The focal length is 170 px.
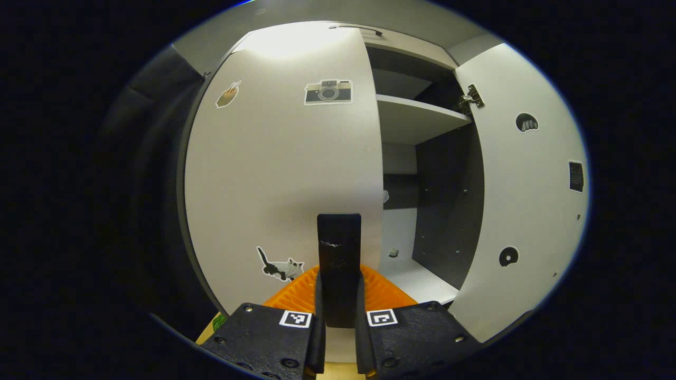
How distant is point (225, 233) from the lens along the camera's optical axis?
155mm

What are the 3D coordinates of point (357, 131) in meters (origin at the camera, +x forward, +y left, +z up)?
(0.142, -0.017, 0.063)

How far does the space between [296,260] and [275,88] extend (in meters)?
0.206

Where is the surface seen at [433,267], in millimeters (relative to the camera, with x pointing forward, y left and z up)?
(381, -273, -243)

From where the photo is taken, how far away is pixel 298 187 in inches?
5.78

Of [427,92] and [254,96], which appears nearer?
[254,96]

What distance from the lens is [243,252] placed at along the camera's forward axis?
0.155m

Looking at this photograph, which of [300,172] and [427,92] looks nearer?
[300,172]

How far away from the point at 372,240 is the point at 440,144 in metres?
0.363

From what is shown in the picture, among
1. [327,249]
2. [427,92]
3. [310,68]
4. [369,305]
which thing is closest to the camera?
[369,305]

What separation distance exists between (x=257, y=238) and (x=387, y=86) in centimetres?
49.0

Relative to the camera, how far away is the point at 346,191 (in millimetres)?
145

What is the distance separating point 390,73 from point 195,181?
45.1 centimetres

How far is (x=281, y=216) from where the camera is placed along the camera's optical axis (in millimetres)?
150

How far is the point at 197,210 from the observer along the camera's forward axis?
0.504ft

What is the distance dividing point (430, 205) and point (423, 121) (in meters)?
0.265

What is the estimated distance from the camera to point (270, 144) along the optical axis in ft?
0.479

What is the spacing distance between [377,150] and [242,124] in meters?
0.144

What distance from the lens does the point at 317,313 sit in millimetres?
68

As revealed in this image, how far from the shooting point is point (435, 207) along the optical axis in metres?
0.399

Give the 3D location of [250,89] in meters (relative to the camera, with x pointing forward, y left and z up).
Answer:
(0.143, 0.104, 0.138)

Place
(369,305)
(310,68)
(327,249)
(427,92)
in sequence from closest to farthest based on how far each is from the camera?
1. (369,305)
2. (327,249)
3. (310,68)
4. (427,92)
